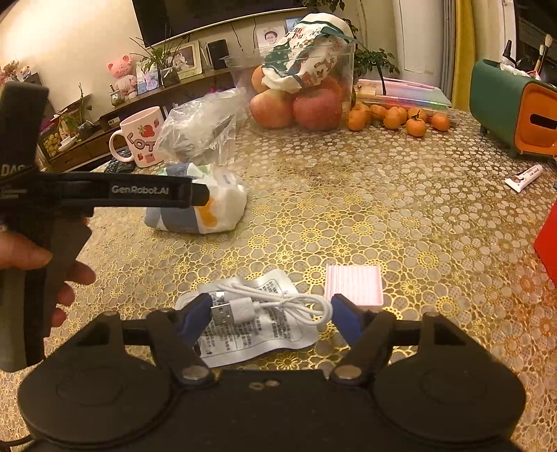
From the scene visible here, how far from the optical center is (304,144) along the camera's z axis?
377mm

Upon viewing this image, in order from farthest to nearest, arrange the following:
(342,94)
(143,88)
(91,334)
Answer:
(143,88), (342,94), (91,334)

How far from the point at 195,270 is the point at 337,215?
147 mm

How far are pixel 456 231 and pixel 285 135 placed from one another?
30.5 cm

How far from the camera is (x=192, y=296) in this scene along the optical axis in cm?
19.9

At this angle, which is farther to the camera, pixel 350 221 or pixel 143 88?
pixel 143 88

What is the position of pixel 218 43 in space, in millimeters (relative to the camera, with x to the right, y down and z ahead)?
(-368, -1307, 1359)

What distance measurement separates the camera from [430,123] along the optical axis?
38.2 centimetres

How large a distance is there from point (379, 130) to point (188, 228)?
338mm

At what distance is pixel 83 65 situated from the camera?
134.8cm

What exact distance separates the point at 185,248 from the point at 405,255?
21.0cm

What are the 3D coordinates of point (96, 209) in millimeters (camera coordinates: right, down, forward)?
(-301, -47, 368)

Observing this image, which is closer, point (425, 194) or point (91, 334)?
point (91, 334)

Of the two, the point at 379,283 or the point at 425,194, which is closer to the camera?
the point at 379,283

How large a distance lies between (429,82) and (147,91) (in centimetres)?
192.0

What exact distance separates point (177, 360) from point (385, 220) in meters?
0.23

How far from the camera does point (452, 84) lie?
39.28 inches

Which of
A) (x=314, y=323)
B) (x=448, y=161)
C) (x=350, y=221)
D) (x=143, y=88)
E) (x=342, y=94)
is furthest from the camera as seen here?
(x=143, y=88)

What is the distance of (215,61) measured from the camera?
56.64 inches

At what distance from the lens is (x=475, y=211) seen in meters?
0.22

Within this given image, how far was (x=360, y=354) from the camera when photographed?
65 millimetres

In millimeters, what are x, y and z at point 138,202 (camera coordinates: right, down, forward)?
(-78, -21, 135)

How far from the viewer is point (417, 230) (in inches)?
8.60
